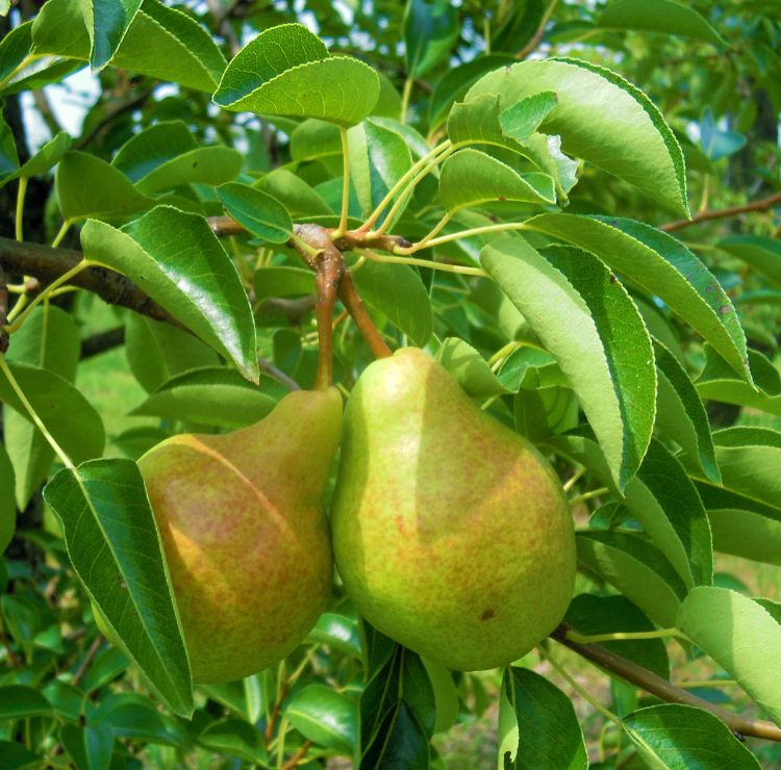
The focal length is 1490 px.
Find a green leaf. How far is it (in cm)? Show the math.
Position in the image: (125, 568)
Edges: (83, 464), (183, 714)
Span in the image = √((183 − 83)² + (714 − 464)²) = 269 px
Real span ≈ 7.4 cm
Distance = focal length × real span / span in the image = 1490 × 7.4 / 269 = 41.0 cm
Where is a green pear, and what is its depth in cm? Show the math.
Position in the image: (447, 520)
Edges: (375, 361), (509, 661)
Span in the image = √((509 − 375)² + (661 − 361)²) = 329 px
Real span ≈ 9.2 cm
Distance = focal length × real span / span in the image = 1490 × 9.2 / 329 = 41.7 cm
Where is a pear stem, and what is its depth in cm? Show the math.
Position in the image: (326, 311)
Edges: (323, 389), (331, 244)
Span in the image = √((331 − 323)² + (389 − 244)²) = 145 px
Real span ≈ 4.3 cm
Distance = focal length × real span / span in the image = 1490 × 4.3 / 145 = 44.2 cm
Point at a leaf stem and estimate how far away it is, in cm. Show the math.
Position in the image: (463, 235)
Edges: (394, 251), (525, 223)
Span in the image = √((525 − 394)² + (251 − 223)²) = 134 px
Real span ≈ 3.9 cm
Distance = focal length × real span / span in the image = 1490 × 3.9 / 134 = 43.4 cm
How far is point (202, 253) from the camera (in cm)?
41.5
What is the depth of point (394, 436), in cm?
43.1
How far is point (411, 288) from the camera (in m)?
0.47
